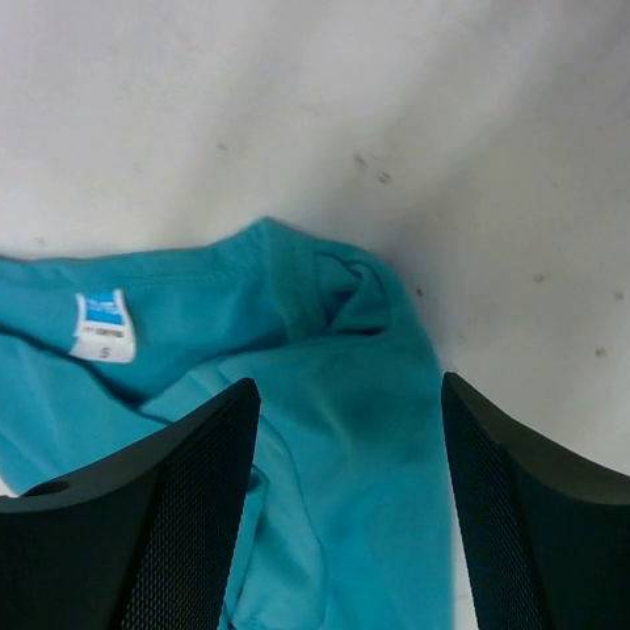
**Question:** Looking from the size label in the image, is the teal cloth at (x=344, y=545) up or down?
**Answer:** Down

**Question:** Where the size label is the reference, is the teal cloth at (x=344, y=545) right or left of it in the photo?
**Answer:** Right

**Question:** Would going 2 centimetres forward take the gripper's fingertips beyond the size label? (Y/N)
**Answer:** N

